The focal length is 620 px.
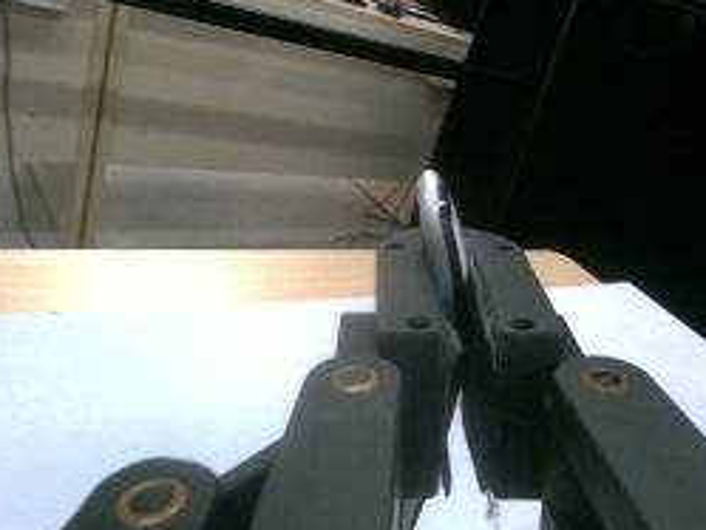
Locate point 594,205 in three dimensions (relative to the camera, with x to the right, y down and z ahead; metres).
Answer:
(0.590, -0.146, 1.469)

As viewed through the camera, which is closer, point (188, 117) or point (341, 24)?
point (341, 24)

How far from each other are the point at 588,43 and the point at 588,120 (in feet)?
0.624

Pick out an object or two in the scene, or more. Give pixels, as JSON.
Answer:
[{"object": "thin dark-rimmed handle", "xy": [440, 228]}]

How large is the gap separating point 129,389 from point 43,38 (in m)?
1.107

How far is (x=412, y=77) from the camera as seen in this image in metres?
1.713

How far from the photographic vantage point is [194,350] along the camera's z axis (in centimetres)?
37.3

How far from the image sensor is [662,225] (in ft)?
4.325

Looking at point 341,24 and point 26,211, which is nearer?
point 341,24

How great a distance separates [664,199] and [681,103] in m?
0.210

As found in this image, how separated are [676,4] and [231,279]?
4.001ft

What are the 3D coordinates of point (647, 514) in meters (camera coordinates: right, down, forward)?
(0.025, 0.021, 0.051)

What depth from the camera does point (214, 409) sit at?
339 millimetres

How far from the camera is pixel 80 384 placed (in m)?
0.325

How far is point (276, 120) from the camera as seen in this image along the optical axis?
62.23 inches

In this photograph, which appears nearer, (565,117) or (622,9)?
(622,9)

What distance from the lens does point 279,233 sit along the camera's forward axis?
1.826 meters

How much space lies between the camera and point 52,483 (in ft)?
0.902
